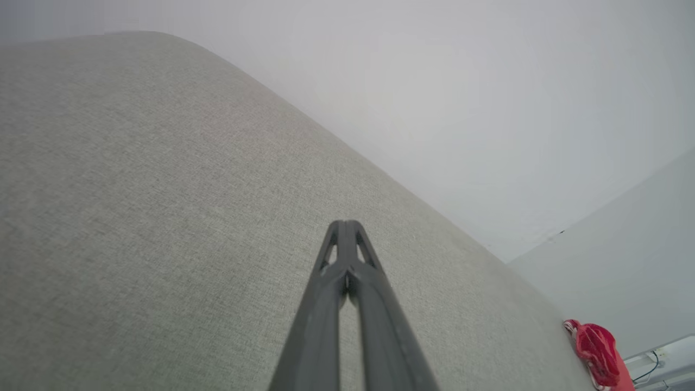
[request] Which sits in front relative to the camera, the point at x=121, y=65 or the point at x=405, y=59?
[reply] The point at x=121, y=65 is nearer the lens.
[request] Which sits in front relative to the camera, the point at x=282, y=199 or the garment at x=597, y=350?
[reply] The point at x=282, y=199 is nearer the lens.
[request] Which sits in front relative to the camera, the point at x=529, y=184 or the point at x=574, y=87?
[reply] The point at x=574, y=87 is nearer the lens.
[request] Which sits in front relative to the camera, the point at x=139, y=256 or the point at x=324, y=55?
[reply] The point at x=139, y=256 is nearer the lens.
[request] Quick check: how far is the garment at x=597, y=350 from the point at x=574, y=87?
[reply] Roughly 48.5 cm.
